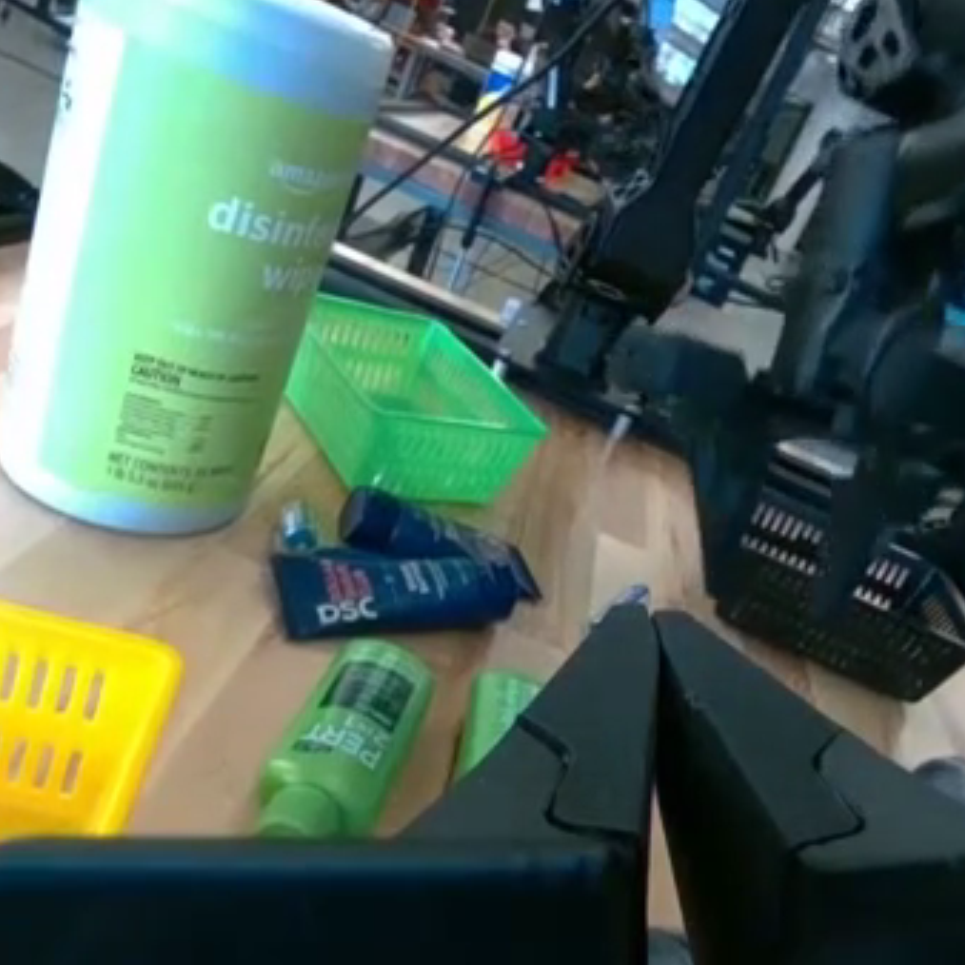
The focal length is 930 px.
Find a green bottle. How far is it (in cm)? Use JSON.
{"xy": [344, 749], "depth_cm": 29.6}
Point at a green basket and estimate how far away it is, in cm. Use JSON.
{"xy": [421, 426], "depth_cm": 48.1}
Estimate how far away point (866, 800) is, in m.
0.062
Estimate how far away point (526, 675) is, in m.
0.417
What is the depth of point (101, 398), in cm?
35.4
